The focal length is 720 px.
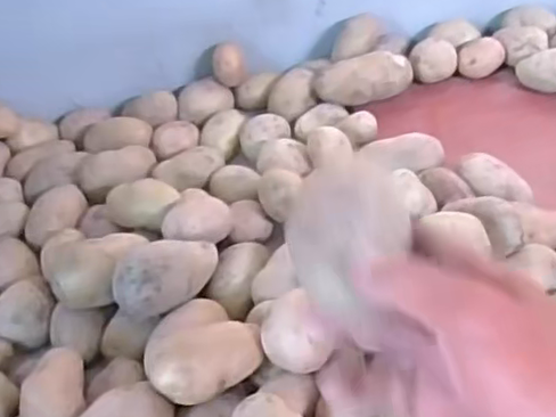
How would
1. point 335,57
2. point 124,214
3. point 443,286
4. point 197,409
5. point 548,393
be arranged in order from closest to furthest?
point 548,393
point 443,286
point 197,409
point 124,214
point 335,57

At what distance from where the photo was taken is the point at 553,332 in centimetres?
26.2

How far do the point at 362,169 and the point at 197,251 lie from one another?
271 mm

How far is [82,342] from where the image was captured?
0.587 m

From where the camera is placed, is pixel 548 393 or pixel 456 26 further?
pixel 456 26

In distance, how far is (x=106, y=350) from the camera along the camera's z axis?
58.9 centimetres

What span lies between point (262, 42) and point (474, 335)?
63.3cm

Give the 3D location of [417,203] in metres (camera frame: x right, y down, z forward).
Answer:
(0.119, -0.004, 0.614)

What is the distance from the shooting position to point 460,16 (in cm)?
89.2

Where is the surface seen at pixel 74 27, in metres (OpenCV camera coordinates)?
(-0.228, -0.202, 0.804)

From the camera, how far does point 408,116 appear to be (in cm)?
79.3

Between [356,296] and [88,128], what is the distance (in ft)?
1.889

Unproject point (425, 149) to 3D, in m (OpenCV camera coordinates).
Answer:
(0.146, -0.058, 0.708)

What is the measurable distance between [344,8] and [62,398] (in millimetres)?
551

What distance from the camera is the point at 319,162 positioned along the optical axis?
71.3 centimetres

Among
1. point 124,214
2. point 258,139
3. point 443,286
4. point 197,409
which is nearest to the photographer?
point 443,286

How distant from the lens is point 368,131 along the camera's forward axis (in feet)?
2.443

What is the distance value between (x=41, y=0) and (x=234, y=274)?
39.3 centimetres

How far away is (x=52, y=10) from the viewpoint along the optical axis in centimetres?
79.0

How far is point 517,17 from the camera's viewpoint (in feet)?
2.875

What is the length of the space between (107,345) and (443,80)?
1.619 ft

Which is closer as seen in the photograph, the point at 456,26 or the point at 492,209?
the point at 492,209

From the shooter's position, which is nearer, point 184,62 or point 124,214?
point 124,214
